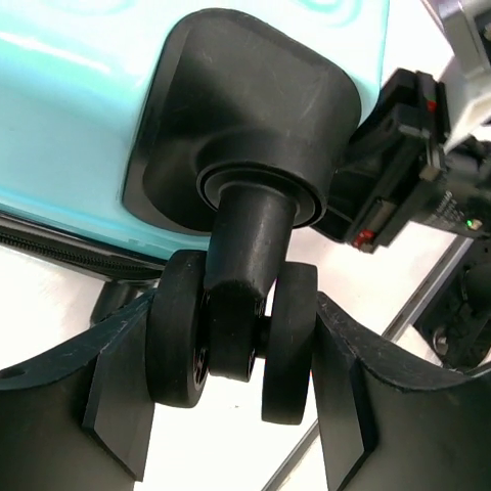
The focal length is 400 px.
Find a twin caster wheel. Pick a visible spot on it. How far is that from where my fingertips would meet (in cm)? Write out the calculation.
Where the fingertips would meet: at (237, 294), depth ~ 14.9 cm
Twin caster wheel: at (183, 342), depth ~ 11.1 cm
Forward = object depth - fingertip depth = 11.1 - 14.9 = -3.8 cm
Right of the fingertips ~ -1.4 cm
Down from the fingertips ~ 0.9 cm
Distance = sqrt(forward**2 + right**2 + down**2) = sqrt((-3.8)**2 + (-1.4)**2 + 0.9**2) = 4.1 cm
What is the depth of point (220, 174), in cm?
12.2
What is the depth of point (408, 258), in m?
0.451
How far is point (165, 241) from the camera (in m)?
0.194
